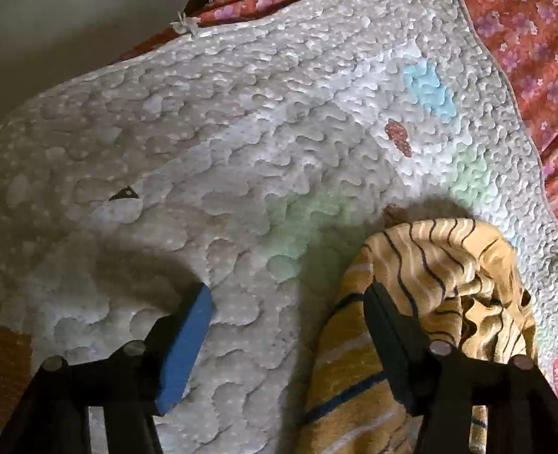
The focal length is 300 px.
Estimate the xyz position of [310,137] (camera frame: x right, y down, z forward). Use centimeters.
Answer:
(2.3, -6.7, 21.6)

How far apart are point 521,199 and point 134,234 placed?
498 millimetres

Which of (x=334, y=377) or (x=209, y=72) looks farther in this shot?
(x=209, y=72)

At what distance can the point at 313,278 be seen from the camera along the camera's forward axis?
0.163m

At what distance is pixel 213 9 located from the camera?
253mm

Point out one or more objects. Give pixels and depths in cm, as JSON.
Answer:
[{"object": "pale quilted mat", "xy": [203, 154], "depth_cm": 16.0}]

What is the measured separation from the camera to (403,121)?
1.024 feet

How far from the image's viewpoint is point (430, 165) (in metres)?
0.326

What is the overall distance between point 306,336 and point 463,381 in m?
0.091

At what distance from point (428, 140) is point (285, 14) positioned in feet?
0.740

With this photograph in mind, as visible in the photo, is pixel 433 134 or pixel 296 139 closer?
pixel 296 139

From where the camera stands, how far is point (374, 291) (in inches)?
4.26

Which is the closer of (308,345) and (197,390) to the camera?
(197,390)

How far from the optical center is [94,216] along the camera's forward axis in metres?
0.117

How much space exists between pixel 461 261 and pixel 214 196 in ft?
0.751

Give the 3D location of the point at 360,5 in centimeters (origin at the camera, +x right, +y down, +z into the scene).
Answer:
(9.7, -26.6, 28.3)

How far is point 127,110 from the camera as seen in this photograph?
0.149 m

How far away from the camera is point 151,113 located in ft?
0.508
